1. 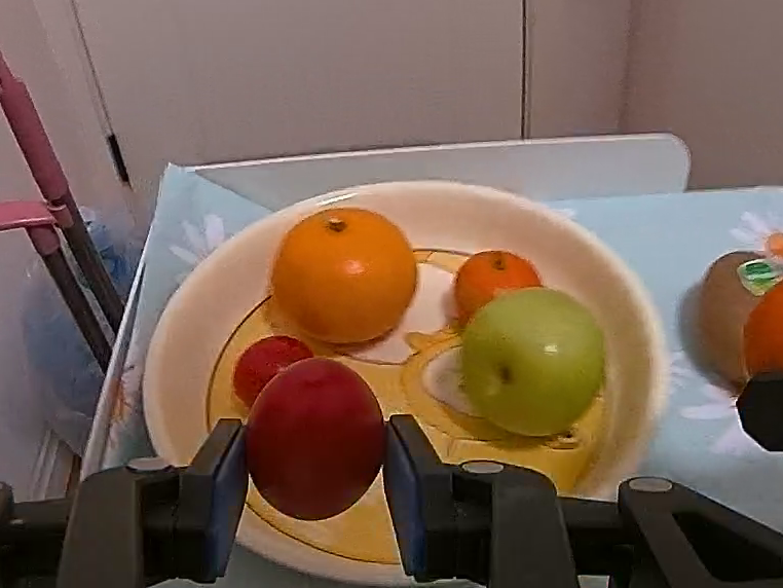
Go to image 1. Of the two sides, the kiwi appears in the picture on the right.
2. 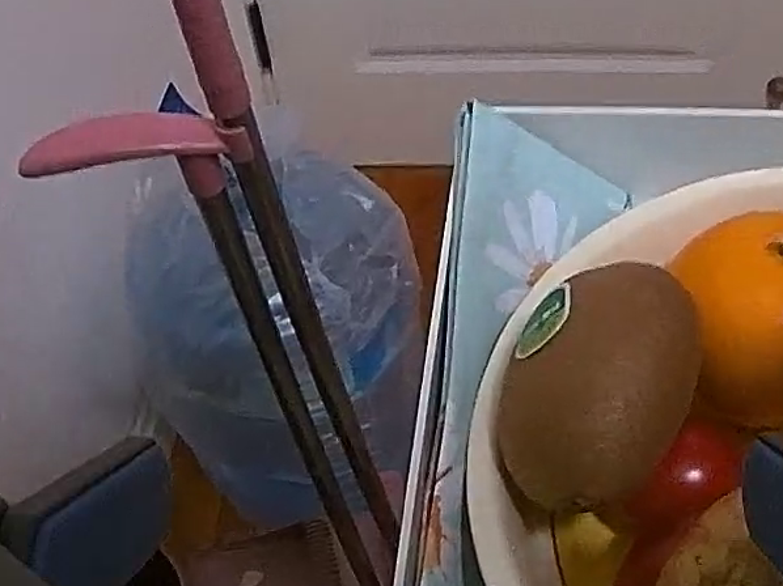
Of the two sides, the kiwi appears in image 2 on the right.
